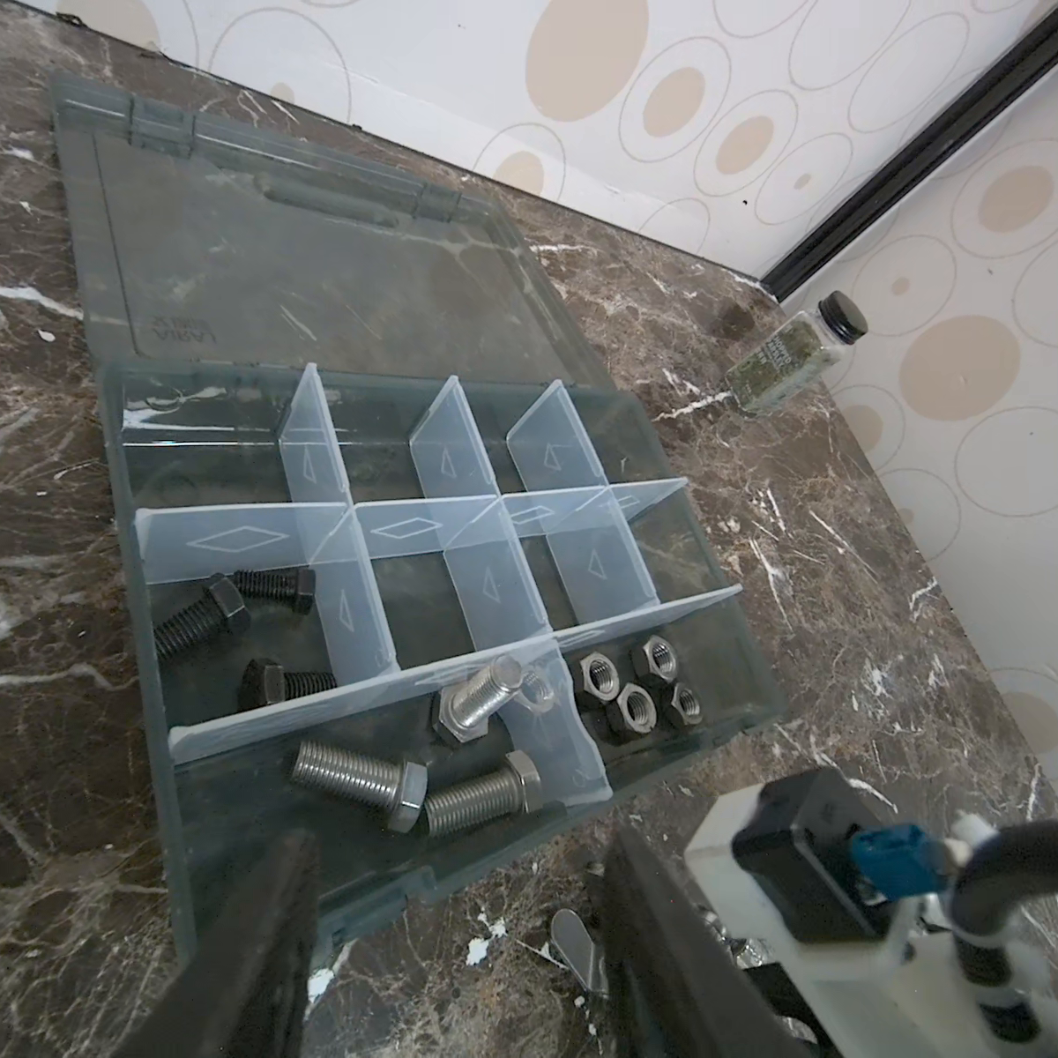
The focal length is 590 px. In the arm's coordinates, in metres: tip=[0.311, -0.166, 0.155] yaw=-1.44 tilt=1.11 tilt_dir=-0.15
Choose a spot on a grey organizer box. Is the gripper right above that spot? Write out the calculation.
Grey organizer box: at (159, 697)
Spot straight below the gripper: (243, 907)
Error right in the picture: about -0.044 m
Error up in the picture: about 0.048 m
Picture right, in the arm's axes = (cos(yaw), sin(yaw)) = (cos(-1.44), sin(-1.44)) = (0.130, -0.991)
Picture up, in the arm's axes = (-sin(yaw), cos(yaw)) = (0.991, 0.130)
Move = error right * picture right + error up * picture up = -0.044 * (0.130, -0.991) + 0.048 * (0.991, 0.130) = (0.042, 0.050) m
Target = tip + move = (0.311, -0.166) + (0.042, 0.050) = (0.353, -0.116) m
Length of the move = sqrt(0.042^2 + 0.050^2) = 0.065 m
Lined up (within 0.02 m)? 0.065 >= 0.02, so no
